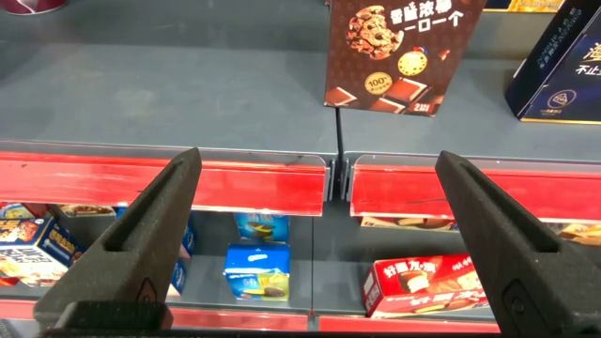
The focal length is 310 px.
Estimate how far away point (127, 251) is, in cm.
7.6
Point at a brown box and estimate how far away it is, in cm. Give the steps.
Location: (399, 52)
Endpoints: (328, 49), (460, 58)
Size in the image = √((460 − 328)² + (58 − 49)²) = 132 px
Physical size ≈ 8.7 cm
Depth = focal length × physical size ÷ size in the image = 310 × 8.7 ÷ 132 = 20.4 cm
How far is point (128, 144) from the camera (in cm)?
22.5
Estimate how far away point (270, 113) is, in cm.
24.7
